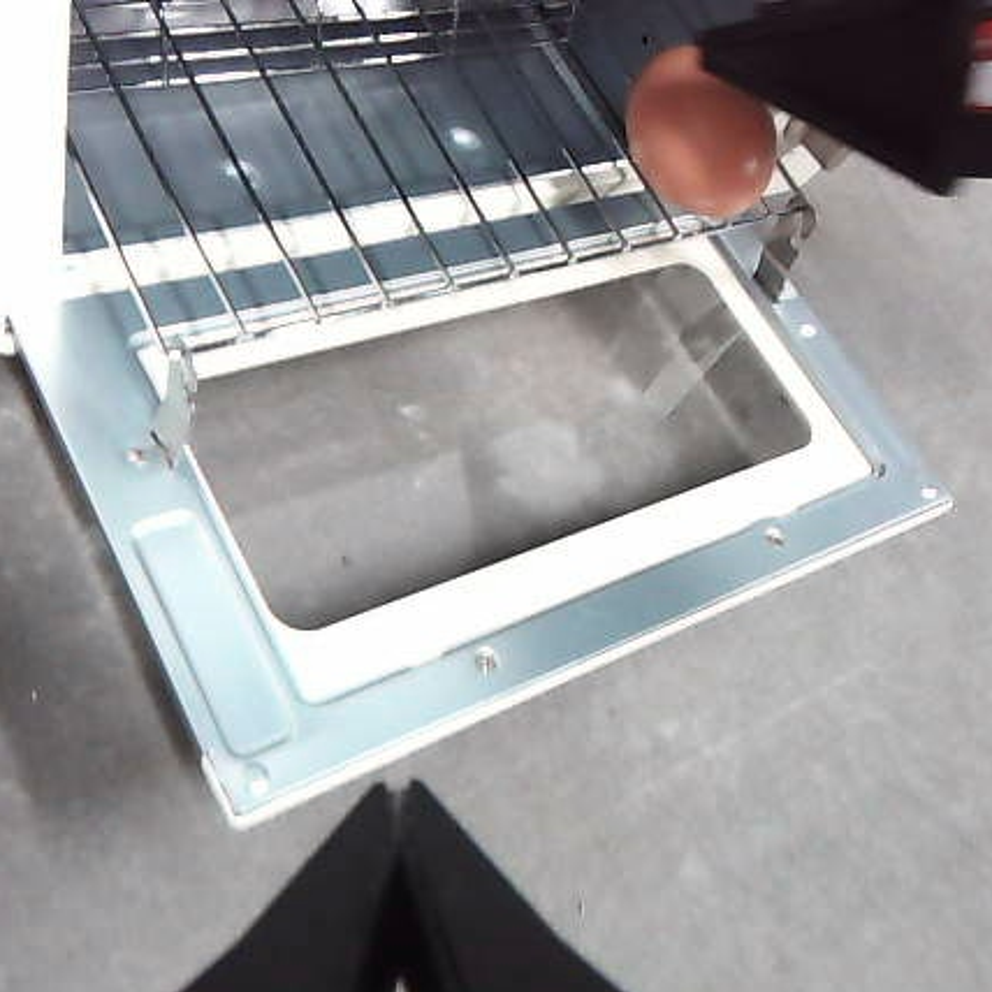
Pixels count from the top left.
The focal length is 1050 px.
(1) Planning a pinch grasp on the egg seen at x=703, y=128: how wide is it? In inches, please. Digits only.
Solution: 2.0
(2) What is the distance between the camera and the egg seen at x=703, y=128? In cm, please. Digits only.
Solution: 31.6
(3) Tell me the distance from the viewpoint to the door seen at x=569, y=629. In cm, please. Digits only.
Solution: 33.0
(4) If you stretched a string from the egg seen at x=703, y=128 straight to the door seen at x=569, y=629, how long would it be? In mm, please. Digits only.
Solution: 156
